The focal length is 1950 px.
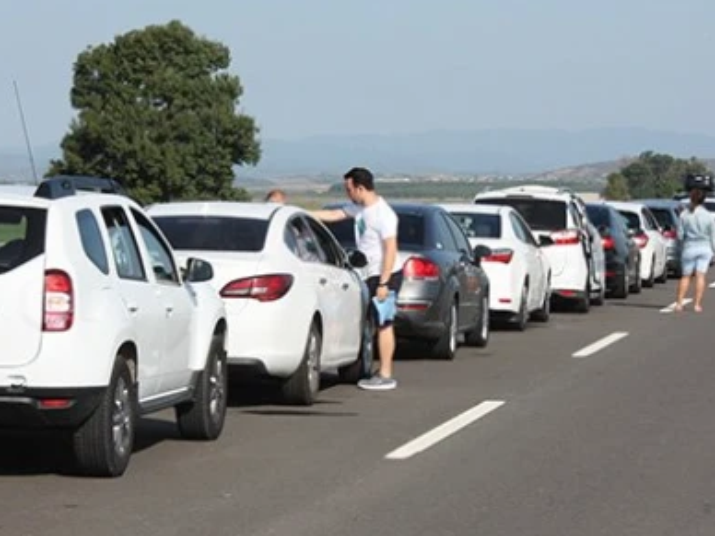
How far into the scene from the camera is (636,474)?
11.1 m

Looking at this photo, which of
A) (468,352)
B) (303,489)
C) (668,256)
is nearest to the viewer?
(303,489)

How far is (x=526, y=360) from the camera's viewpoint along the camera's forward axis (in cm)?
1902

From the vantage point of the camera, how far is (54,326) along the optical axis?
1018 cm

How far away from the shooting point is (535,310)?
23848 mm

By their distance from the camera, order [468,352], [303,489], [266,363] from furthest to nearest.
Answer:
[468,352]
[266,363]
[303,489]

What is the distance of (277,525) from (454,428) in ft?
13.6

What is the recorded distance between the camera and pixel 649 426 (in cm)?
1341

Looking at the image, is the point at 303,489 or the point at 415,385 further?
the point at 415,385

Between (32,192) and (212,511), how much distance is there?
240 centimetres

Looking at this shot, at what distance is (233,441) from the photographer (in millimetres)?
12626

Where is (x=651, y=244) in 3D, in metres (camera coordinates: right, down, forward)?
(5.14, -0.42, 34.24)

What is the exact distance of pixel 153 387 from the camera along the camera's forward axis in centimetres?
1137

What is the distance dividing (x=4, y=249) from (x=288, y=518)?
86.4 inches

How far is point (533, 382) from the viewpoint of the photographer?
16.7 meters

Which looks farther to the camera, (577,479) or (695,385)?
(695,385)

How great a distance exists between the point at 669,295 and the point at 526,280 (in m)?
9.87

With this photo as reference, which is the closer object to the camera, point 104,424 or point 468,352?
point 104,424

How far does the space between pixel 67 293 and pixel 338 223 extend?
8.99m

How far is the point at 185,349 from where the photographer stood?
12.0 m

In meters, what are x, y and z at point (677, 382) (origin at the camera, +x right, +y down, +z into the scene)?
(2.72, 0.97, 16.67)

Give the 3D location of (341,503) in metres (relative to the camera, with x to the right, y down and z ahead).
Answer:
(-0.08, 1.20, 9.98)

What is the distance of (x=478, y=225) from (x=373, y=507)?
1270 cm
